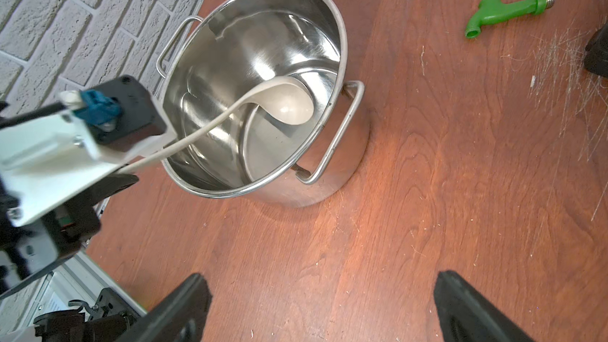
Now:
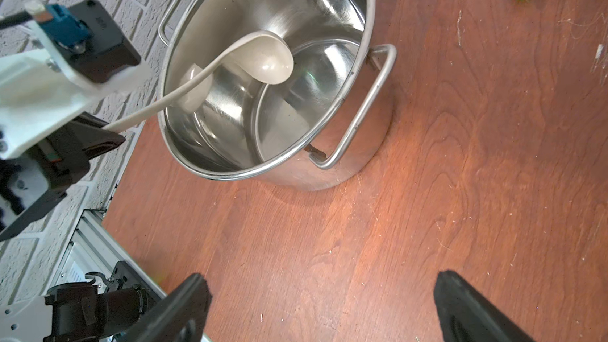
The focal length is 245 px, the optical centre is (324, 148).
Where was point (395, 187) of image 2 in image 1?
[373, 200]
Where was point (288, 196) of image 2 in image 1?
[277, 213]
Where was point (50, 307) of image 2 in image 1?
[39, 338]
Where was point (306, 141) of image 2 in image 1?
[293, 161]
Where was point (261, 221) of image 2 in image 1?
[250, 239]
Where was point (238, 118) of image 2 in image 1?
[227, 141]
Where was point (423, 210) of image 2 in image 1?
[398, 220]
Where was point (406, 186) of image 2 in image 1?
[383, 200]
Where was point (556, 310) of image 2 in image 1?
[512, 301]
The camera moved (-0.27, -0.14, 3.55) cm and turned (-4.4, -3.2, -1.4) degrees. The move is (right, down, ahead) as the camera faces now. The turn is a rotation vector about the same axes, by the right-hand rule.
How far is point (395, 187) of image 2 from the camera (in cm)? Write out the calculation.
Match in image 1: (373, 200)
Lens distortion: small
Without the rotation = (373, 200) rotated by (4.4, 3.2, 1.4) degrees = (386, 182)
Shift in x = 386 − 395 = -9 px, too small to triangulate
Depth ≈ 31.9 cm
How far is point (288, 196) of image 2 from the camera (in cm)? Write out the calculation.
Match in image 1: (277, 213)
Lens distortion: small
Without the rotation = (277, 213) rotated by (4.4, 3.2, 1.4) degrees = (290, 192)
Shift in y = 192 − 196 = -4 px, too small to triangulate
Depth ≈ 37.9 cm
